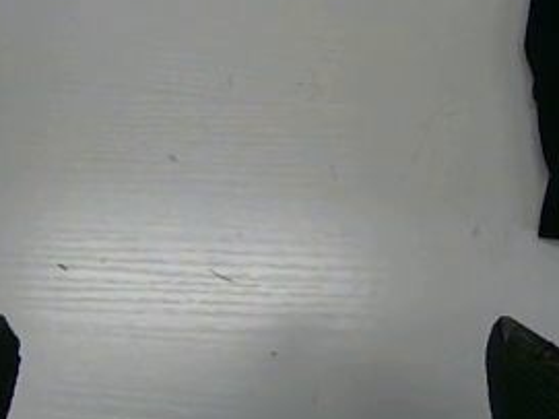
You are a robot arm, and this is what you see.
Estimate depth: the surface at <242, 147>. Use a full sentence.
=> The surface at <242, 147> lies at roughly 14.6 inches from the camera.
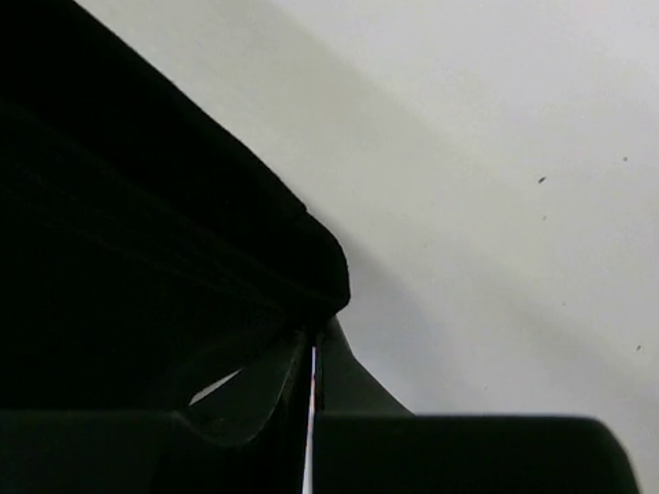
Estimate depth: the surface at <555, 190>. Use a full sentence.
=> The surface at <555, 190> lies at roughly 11.5 inches from the camera.
